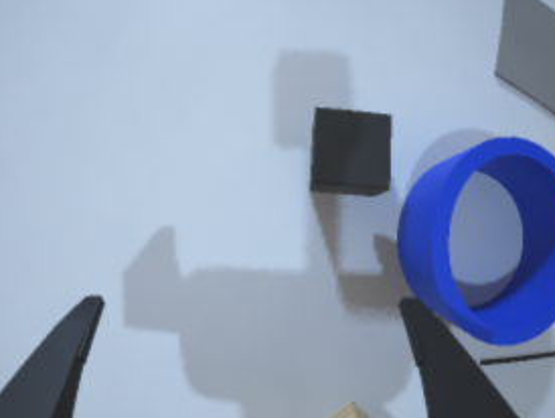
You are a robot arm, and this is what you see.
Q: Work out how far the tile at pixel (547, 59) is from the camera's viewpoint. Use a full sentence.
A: The distance between the lens and the tile at pixel (547, 59) is 170 millimetres.
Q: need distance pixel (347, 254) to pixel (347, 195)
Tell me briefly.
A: The distance from pixel (347, 254) to pixel (347, 195) is 30 millimetres.
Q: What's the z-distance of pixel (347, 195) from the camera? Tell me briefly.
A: Along the camera's viewing axis, pixel (347, 195) is 176 millimetres out.
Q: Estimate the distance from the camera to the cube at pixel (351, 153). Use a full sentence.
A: From the lens, the cube at pixel (351, 153) is about 143 millimetres away.
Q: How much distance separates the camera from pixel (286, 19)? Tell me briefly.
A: From the lens, pixel (286, 19) is about 184 millimetres away.
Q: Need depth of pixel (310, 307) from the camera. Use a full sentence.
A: The estimated depth of pixel (310, 307) from the camera is 173 millimetres.
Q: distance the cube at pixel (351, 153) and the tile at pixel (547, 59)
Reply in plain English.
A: Straight-line distance, the cube at pixel (351, 153) to the tile at pixel (547, 59): 176 millimetres.
